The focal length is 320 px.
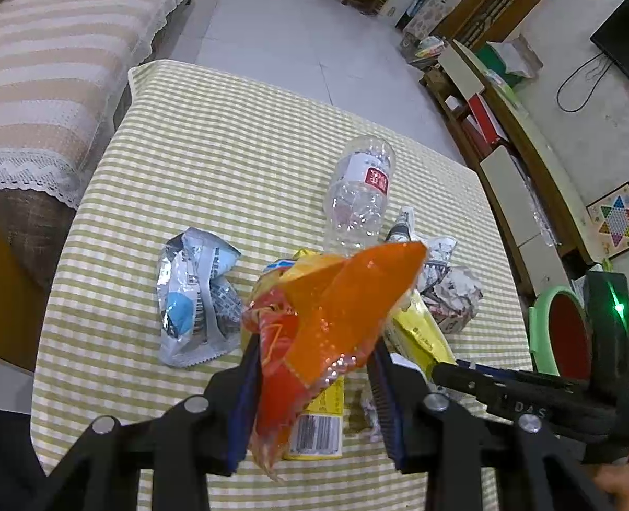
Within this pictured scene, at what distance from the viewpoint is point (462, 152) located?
1551mm

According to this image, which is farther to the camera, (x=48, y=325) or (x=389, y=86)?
(x=389, y=86)

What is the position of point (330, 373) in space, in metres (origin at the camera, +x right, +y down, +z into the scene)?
(0.005, 0.037, 0.096)

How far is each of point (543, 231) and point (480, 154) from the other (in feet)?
1.763

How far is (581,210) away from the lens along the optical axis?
43.01 inches

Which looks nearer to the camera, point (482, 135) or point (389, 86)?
point (482, 135)

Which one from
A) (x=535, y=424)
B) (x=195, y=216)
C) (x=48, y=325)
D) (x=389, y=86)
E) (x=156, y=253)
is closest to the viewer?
(x=535, y=424)

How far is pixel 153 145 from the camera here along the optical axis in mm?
261

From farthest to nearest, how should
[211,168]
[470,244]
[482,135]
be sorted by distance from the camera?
[482,135], [470,244], [211,168]

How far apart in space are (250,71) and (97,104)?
37.15 inches

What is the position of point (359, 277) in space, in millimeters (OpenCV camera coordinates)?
(14, 7, 103)

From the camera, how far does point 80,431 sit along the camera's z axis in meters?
0.140

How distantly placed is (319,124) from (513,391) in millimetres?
350

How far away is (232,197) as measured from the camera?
27.3 centimetres

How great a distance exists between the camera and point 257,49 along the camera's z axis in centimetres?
124.6

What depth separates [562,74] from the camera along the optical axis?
3.963ft

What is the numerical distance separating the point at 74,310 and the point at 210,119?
0.755 ft

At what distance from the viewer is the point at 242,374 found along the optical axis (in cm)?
9.2

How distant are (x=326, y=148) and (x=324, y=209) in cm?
11.2

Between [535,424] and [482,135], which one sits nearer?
[535,424]

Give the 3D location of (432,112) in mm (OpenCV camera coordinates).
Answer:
(698, -855, 1682)

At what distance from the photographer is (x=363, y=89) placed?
144.0 cm

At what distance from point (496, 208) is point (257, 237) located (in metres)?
1.415
